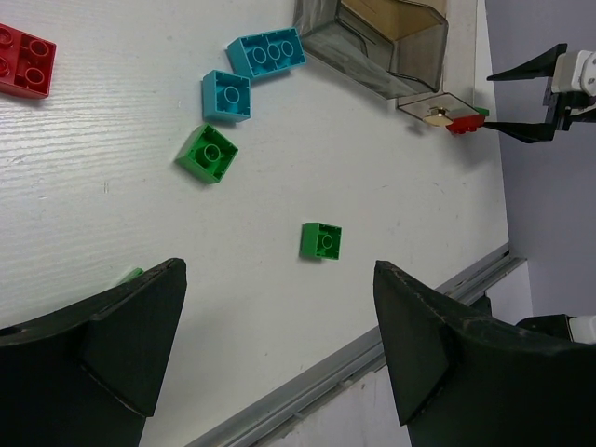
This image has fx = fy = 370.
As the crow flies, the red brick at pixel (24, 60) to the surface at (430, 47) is 14.9 inches.
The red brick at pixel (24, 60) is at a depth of 8.0 inches.
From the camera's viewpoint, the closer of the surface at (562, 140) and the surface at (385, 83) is the surface at (385, 83).
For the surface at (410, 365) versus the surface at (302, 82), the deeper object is the surface at (302, 82).
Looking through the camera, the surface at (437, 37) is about 15.6 inches away.
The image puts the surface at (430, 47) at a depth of 15.8 inches.
